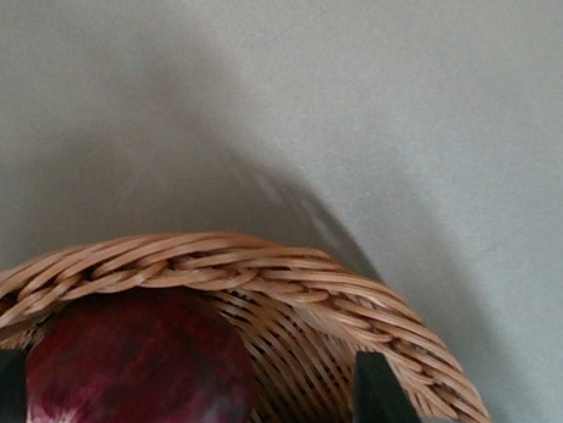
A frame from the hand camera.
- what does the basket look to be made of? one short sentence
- It looks like woven wicker or rattan.
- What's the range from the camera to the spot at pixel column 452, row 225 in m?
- Approximately 0.259m.
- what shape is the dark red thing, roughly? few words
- rounded, roughly ball-like
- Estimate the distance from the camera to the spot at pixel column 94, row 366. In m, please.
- 0.176m from the camera.
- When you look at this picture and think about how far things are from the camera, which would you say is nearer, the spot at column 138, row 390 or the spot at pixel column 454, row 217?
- The spot at column 138, row 390.
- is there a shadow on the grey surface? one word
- Yes
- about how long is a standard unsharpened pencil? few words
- about 19 cm
